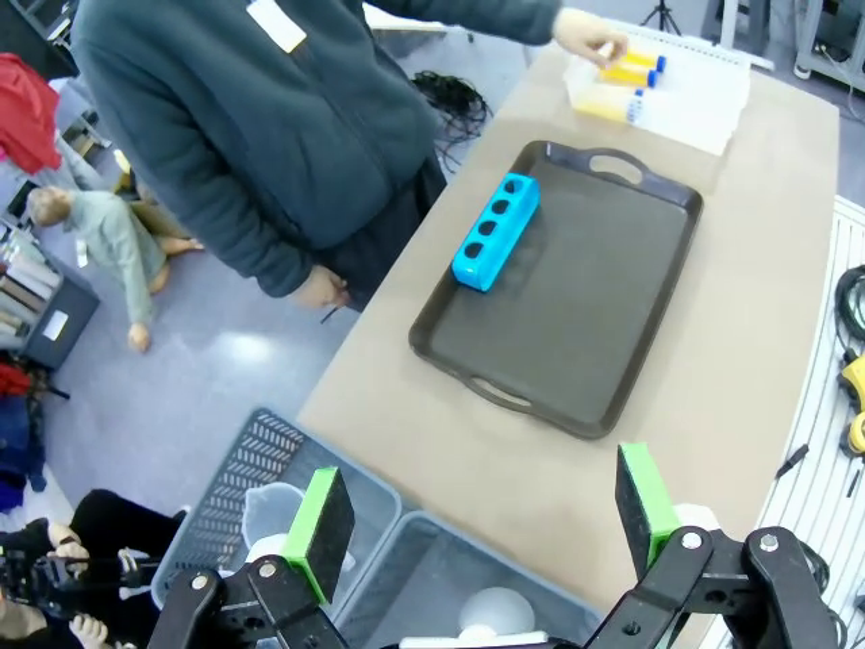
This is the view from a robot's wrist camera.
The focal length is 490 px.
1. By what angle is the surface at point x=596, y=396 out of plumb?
90 deg.
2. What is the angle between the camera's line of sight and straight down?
28 deg.
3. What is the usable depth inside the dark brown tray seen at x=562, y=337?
24 mm.
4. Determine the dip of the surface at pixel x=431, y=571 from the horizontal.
2 deg.
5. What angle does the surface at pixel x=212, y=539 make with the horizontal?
87 deg.
